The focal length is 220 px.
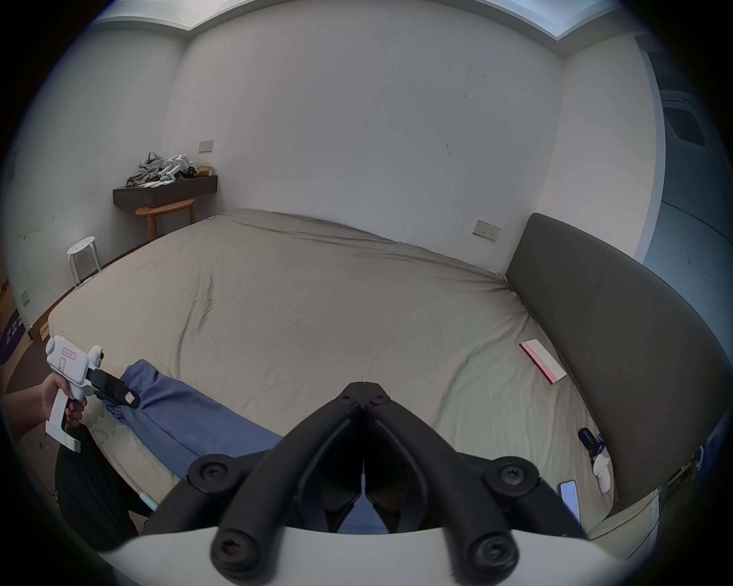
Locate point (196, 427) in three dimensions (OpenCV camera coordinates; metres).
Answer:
(-0.294, 0.230, 0.248)

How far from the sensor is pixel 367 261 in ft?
3.24

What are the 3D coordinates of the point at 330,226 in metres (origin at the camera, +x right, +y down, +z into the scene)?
(-0.229, -0.426, 1.315)

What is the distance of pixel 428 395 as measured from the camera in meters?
0.45

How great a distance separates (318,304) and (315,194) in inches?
37.73

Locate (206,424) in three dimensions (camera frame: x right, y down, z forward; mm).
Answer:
(-277, 228, 262)

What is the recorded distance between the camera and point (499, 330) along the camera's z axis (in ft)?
2.43

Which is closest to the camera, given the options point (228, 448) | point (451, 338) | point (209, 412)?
point (228, 448)

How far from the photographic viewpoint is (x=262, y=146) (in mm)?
1159

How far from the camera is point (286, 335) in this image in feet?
1.67

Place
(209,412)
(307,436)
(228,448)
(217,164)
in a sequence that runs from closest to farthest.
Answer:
(307,436)
(228,448)
(209,412)
(217,164)

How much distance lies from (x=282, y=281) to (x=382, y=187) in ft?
2.89

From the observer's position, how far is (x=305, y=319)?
579 millimetres

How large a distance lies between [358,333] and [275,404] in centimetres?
29.0

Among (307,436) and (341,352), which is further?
(341,352)

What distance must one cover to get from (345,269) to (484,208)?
97.4 centimetres

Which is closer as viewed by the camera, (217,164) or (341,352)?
(341,352)

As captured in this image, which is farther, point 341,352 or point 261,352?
point 341,352

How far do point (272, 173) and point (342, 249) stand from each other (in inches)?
32.65

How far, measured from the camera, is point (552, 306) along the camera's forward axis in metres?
0.78

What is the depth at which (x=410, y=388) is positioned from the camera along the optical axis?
0.46m

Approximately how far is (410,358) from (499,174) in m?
1.24

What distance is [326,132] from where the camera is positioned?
1084 millimetres
